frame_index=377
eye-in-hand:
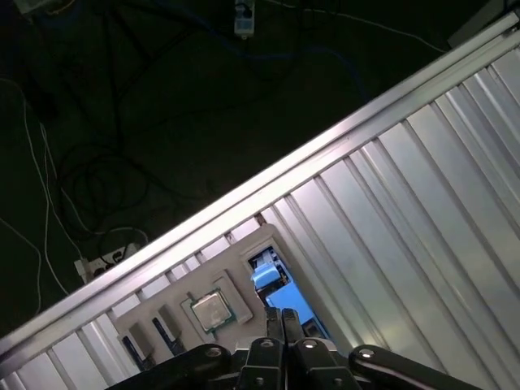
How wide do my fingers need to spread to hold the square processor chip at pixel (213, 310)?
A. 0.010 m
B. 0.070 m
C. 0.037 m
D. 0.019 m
C. 0.037 m
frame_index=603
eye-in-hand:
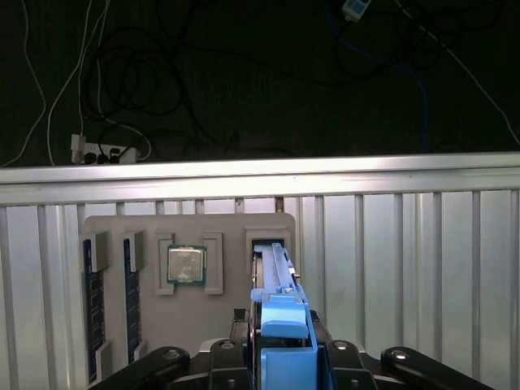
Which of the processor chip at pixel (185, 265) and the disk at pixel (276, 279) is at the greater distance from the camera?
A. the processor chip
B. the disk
A. the processor chip
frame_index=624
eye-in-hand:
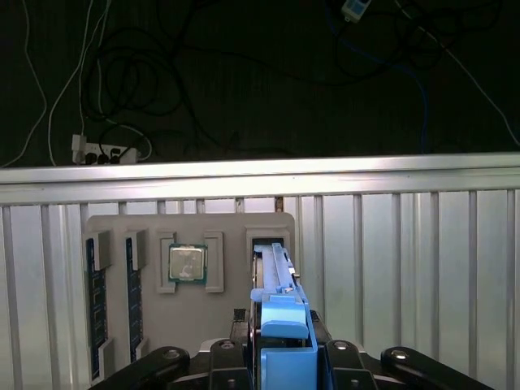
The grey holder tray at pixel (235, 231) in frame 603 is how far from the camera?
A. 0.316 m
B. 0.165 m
A. 0.316 m
